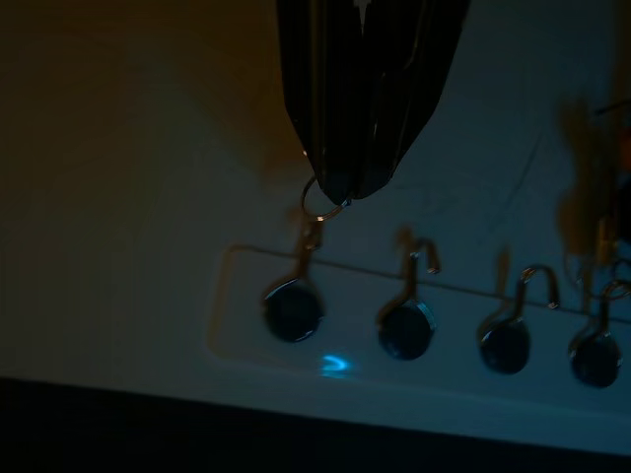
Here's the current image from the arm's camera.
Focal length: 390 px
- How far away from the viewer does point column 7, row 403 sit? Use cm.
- about 13.2 cm
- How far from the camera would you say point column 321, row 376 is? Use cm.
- about 14.1 cm
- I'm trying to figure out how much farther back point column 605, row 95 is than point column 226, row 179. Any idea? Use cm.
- about 3.7 cm
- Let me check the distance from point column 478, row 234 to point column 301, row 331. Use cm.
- about 8.3 cm
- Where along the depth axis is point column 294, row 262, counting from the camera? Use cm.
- about 14.3 cm
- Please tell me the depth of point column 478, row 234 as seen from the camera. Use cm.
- about 16.1 cm
